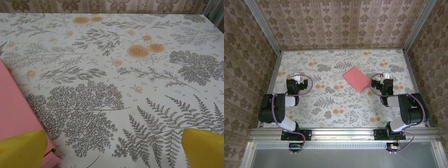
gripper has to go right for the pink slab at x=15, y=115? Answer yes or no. no
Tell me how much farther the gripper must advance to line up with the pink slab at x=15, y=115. around 49 millimeters
